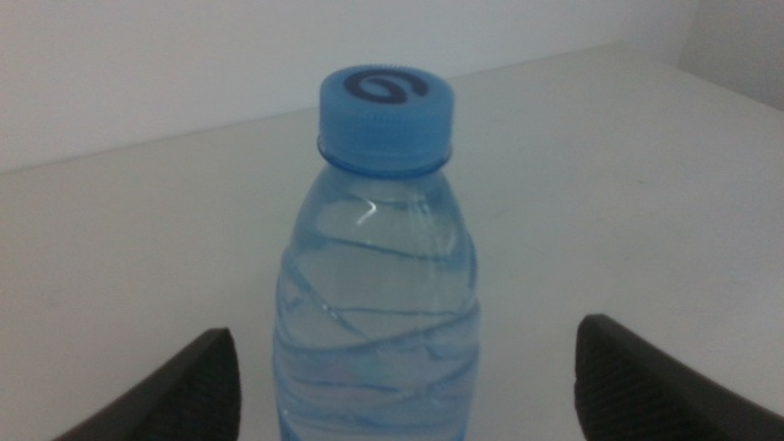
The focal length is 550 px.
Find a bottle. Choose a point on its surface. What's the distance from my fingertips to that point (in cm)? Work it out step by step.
Where the fingertips would meet: pixel (410, 364), depth ≈ 11.9 cm
Bottle: pixel (376, 347), depth ≈ 28.4 cm
Ahead = object depth - fingertip depth = 28.4 - 11.9 = 16.5 cm
Right of the fingertips ≈ -1.2 cm
Down from the fingertips ≈ 3.4 cm
Distance = sqrt(ahead^2 + right^2 + down^2) = sqrt(16.5^2 + (-1.2)^2 + 3.4^2) = 16.9 cm
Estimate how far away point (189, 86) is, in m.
0.409
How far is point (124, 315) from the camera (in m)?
0.295
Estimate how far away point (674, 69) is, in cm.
65.4
